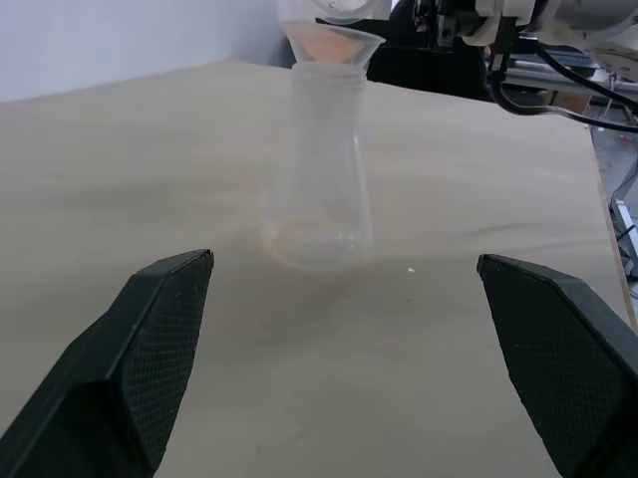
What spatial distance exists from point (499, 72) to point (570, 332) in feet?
0.787

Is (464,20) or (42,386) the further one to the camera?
(464,20)

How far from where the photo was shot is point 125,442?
61 mm

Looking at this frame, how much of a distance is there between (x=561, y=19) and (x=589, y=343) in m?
0.276

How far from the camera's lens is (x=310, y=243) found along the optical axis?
0.986 feet

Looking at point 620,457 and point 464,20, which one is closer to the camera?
point 620,457

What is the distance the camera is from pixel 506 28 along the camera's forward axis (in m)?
0.241

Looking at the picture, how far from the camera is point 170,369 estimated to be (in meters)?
0.074

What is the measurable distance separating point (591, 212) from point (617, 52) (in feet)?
0.651

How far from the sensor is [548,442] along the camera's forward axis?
0.239 feet

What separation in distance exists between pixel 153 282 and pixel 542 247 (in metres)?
0.360

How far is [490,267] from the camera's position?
9.8 cm

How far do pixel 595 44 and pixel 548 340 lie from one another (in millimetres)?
286

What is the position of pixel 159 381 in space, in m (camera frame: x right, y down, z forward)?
(-0.028, 0.025, 0.069)

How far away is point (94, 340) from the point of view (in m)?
0.061

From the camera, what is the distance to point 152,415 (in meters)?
0.066

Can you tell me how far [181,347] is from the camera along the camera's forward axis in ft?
0.264

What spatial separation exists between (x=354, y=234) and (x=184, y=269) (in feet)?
0.761

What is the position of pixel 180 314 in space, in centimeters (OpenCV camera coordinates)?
(-2.8, 1.5, 8.0)

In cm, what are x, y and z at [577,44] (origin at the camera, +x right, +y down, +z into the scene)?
(17.9, -13.6, 26.8)
